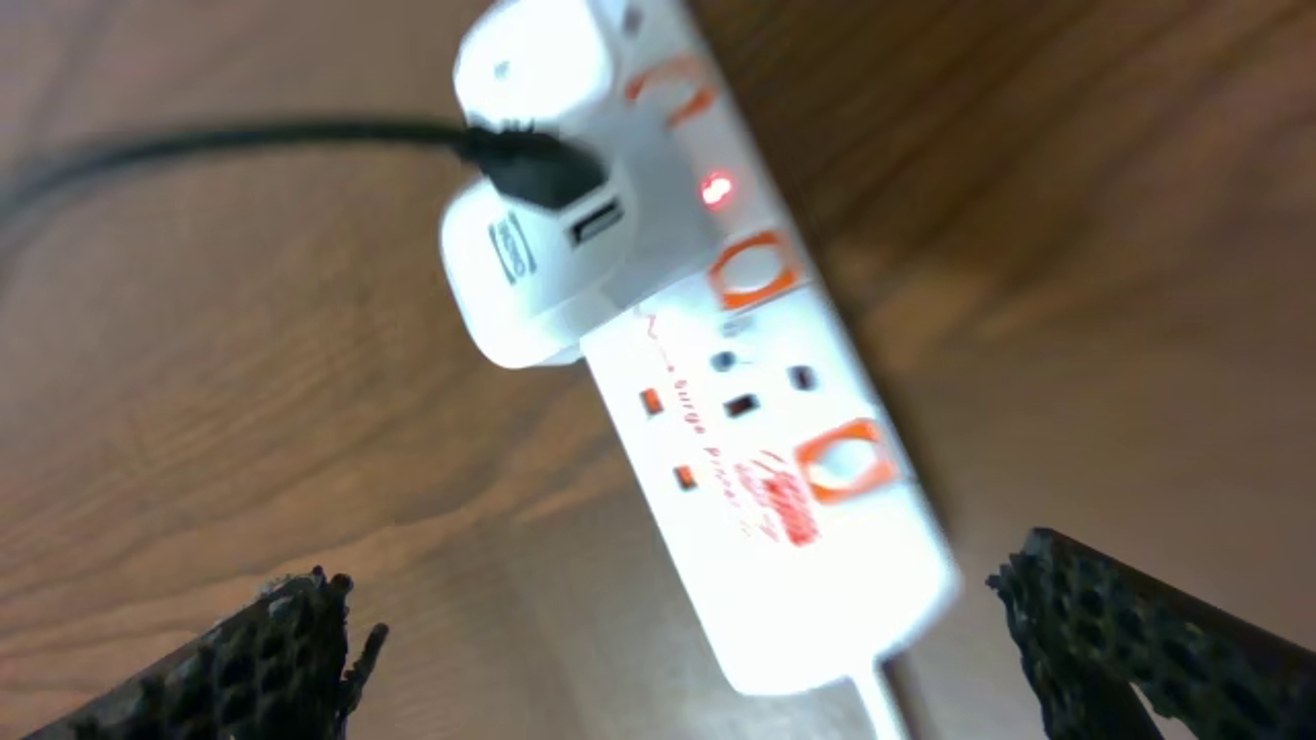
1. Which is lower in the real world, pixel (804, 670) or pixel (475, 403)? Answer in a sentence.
Pixel (475, 403) is lower.
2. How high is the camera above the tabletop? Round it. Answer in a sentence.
The camera is at 20 cm.
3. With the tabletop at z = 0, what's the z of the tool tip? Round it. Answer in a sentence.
I'd estimate 11 cm.
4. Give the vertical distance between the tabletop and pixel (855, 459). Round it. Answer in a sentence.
It's 2 cm up.
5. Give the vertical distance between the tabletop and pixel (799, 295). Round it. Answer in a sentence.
It's 2 cm up.
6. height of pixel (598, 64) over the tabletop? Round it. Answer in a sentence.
Its height is 3 cm.
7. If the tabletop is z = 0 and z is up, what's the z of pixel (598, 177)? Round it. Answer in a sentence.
Its height is 6 cm.
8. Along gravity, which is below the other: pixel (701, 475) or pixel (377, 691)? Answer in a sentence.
It's pixel (377, 691).
